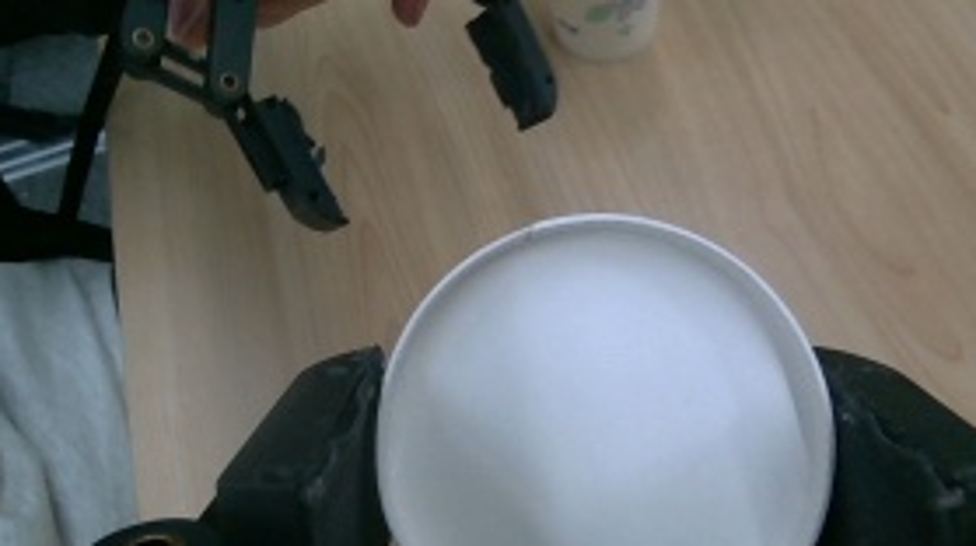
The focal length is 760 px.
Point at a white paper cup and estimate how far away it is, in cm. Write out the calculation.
Position in the image: (606, 442)
Edges: (379, 444), (830, 444)
Apparent size = 830 - 379 = 451 px
Actual size ~ 5.1 cm
Distance = focal length * actual size / apparent size = 760 * 5.1 / 451 = 8.6 cm
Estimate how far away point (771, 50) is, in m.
0.387
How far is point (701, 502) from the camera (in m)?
0.088
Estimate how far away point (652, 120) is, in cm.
37.6
